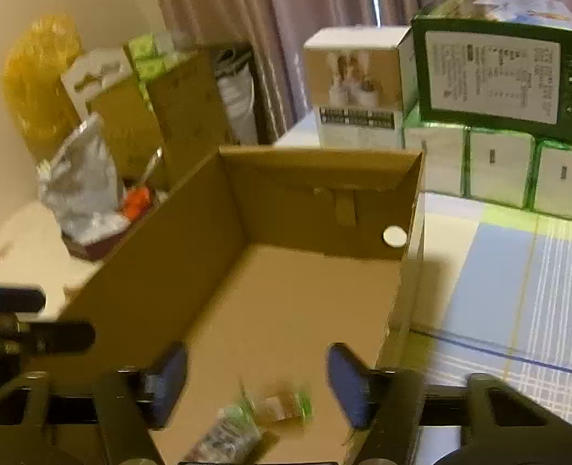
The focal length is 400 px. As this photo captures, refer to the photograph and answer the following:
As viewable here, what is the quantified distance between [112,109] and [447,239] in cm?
107.0

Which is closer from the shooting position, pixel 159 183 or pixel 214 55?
pixel 159 183

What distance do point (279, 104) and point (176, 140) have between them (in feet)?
2.072

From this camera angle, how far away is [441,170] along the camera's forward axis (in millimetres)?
484

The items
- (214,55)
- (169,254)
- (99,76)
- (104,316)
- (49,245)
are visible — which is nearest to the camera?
(104,316)

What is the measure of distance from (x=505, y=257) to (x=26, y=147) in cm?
171.2

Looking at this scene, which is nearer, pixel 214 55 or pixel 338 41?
pixel 338 41

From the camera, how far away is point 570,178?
0.388 m

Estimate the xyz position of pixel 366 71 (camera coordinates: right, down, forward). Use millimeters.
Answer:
(105, -206, 491)

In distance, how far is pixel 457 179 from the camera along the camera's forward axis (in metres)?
0.480

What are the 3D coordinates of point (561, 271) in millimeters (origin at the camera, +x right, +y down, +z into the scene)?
(296, 37, 363)

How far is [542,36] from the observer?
325mm

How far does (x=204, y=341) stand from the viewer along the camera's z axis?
1.260ft

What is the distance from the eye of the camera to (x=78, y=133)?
3.365 ft

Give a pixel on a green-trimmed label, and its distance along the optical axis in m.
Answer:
[280, 402], 0.314 m

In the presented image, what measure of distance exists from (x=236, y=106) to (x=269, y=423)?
4.694 feet

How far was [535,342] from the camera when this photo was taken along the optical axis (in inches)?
12.17

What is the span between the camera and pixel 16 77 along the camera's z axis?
1.205 metres

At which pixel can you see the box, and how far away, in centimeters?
[313, 198], 41.0 centimeters
